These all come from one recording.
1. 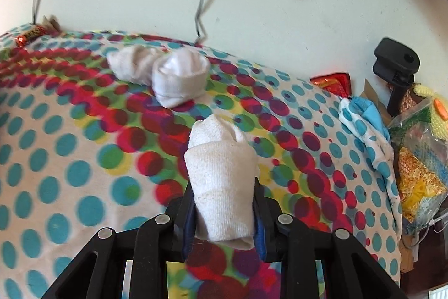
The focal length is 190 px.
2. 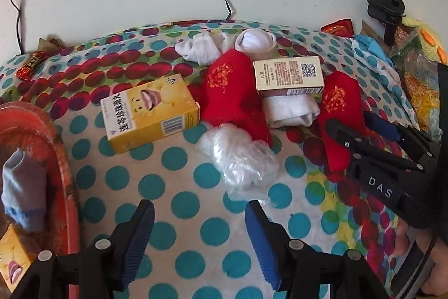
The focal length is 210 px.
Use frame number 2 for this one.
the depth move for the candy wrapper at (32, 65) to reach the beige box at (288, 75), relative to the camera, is closer
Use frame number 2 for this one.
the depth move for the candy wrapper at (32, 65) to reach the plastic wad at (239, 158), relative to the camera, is closer
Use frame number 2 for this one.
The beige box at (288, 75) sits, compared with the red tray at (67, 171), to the right in the photo.
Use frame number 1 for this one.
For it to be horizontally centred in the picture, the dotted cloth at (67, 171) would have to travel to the right.
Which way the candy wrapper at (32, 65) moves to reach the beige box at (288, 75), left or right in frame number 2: right.
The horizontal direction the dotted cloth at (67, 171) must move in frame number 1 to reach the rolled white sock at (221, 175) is right.
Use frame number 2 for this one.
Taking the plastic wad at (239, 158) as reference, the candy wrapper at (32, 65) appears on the left side in the photo.
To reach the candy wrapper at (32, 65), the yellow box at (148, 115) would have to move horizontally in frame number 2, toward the left.
